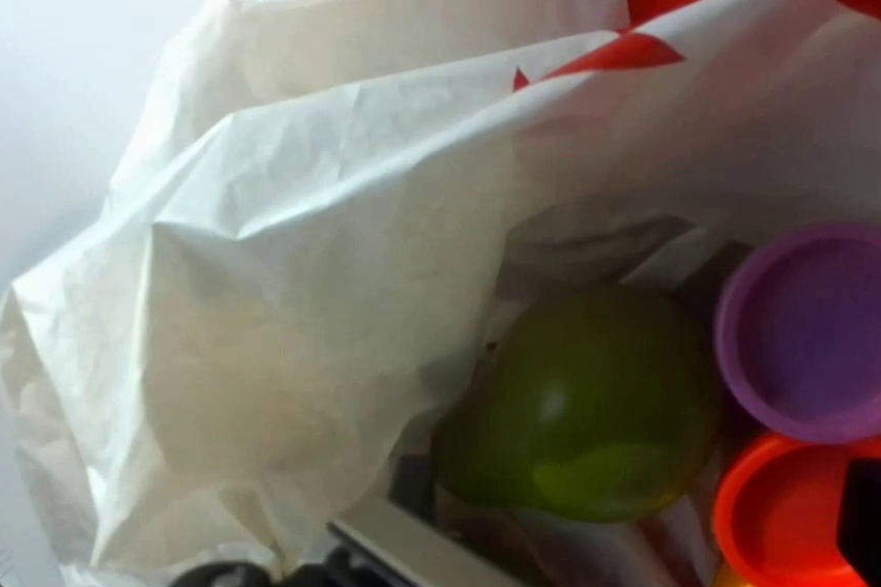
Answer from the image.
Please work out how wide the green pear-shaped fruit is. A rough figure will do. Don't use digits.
Sixty-five millimetres

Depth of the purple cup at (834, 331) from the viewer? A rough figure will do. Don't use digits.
One hundred seventy-three millimetres

